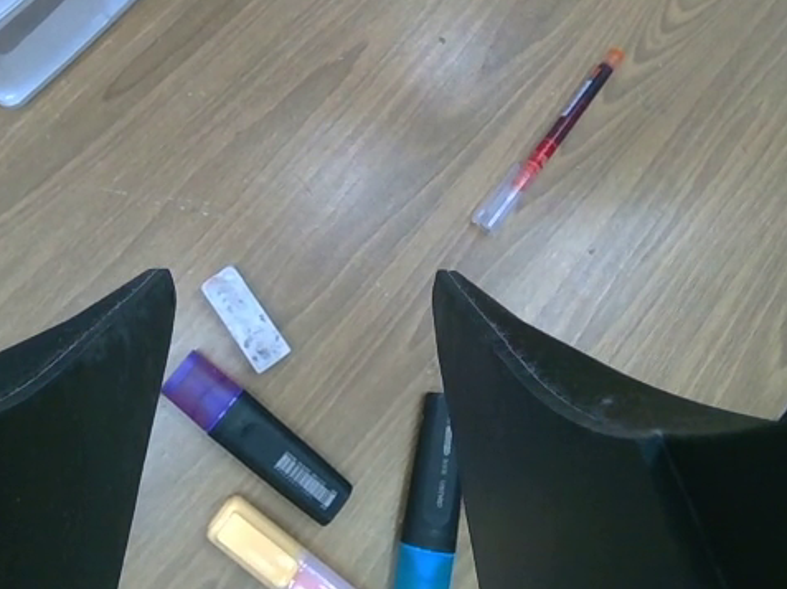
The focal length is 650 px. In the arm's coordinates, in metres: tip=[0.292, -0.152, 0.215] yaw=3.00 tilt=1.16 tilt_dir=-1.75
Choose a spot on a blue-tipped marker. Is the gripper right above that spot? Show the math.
Blue-tipped marker: pixel (424, 502)
Going straight down, the gripper lands at: (288, 342)
Offset right in the picture ≈ 0.067 m
Offset up in the picture ≈ -0.076 m
Picture right, in the arm's axes = (cos(yaw), sin(yaw)) = (cos(3.00), sin(3.00)) = (-0.990, 0.141)
Picture up, in the arm's axes = (-sin(yaw), cos(yaw)) = (-0.141, -0.990)
Move = offset right × picture right + offset up × picture up = 0.067 × (-0.990, 0.141) + (-0.076) × (-0.141, -0.990) = (-0.056, 0.085) m
Goal = tip + move = (0.292, -0.152) + (-0.056, 0.085) = (0.236, -0.067) m
Distance to move = √((-0.056)² + 0.085²) = 0.102 m
Lined up (within 0.02 m)? 0.102 ≥ 0.02, so no
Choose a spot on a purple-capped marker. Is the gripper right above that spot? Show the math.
Purple-capped marker: pixel (261, 434)
Going straight down, the gripper lands at: (288, 342)
Offset right in the picture ≈ -0.013 m
Offset up in the picture ≈ -0.043 m
Picture right, in the arm's axes = (cos(yaw), sin(yaw)) = (cos(3.00), sin(3.00)) = (-0.990, 0.141)
Picture up, in the arm's axes = (-sin(yaw), cos(yaw)) = (-0.141, -0.990)
Move = offset right × picture right + offset up × picture up = -0.013 × (-0.990, 0.141) + (-0.043) × (-0.141, -0.990) = (0.019, 0.041) m
Goal = tip + move = (0.292, -0.152) + (0.019, 0.041) = (0.311, -0.111) m
Distance to move = √(0.019² + 0.041²) = 0.045 m
Lined up (within 0.02 m)? 0.045 ≥ 0.02, so no
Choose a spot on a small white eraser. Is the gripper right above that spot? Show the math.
Small white eraser: pixel (246, 317)
Going straight down, the gripper lands at: (288, 342)
Offset right in the picture ≈ -0.021 m
Offset up in the picture ≈ 0.013 m
Picture right, in the arm's axes = (cos(yaw), sin(yaw)) = (cos(3.00), sin(3.00)) = (-0.990, 0.141)
Picture up, in the arm's axes = (-sin(yaw), cos(yaw)) = (-0.141, -0.990)
Move = offset right × picture right + offset up × picture up = -0.021 × (-0.990, 0.141) + 0.013 × (-0.141, -0.990) = (0.019, -0.016) m
Goal = tip + move = (0.292, -0.152) + (0.019, -0.016) = (0.311, -0.168) m
Distance to move = √(0.019² + (-0.016)²) = 0.025 m
Lined up (within 0.02 m)? 0.025 ≥ 0.02, so no
